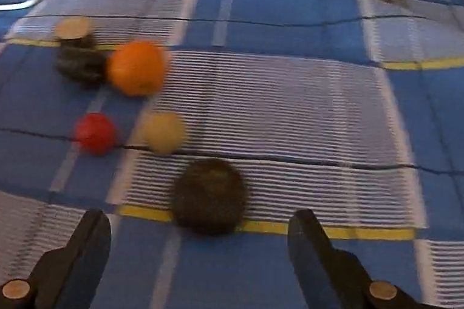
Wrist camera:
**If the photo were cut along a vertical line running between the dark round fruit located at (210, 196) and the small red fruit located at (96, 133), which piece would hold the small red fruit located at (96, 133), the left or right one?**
left

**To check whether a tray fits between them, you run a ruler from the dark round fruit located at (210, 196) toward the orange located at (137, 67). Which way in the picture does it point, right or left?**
left

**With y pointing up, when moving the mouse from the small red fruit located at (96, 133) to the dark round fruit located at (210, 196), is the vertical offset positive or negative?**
negative

